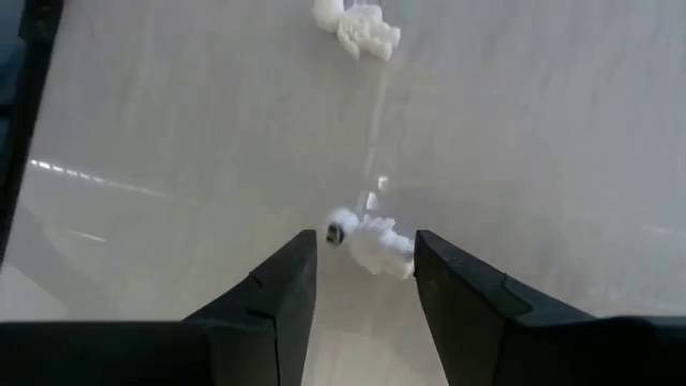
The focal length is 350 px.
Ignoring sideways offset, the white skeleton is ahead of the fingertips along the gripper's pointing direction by 1cm.
